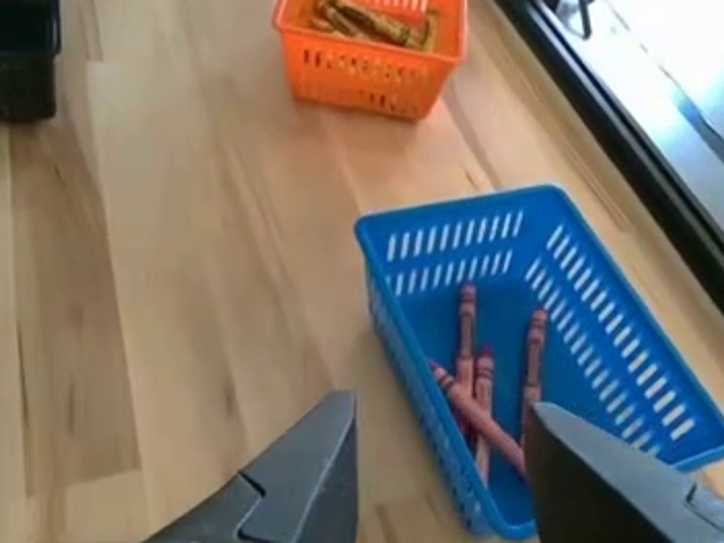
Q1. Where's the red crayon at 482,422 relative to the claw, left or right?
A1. Right

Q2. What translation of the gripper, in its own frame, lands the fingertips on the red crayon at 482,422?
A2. 2.7 cm right; 9.7 cm down; 16.9 cm forward

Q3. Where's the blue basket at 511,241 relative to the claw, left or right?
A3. Right

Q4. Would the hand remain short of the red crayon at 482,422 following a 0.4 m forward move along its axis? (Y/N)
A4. N

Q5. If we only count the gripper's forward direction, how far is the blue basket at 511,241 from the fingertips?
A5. Approx. 24.3 cm

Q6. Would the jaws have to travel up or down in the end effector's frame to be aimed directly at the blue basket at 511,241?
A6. Down

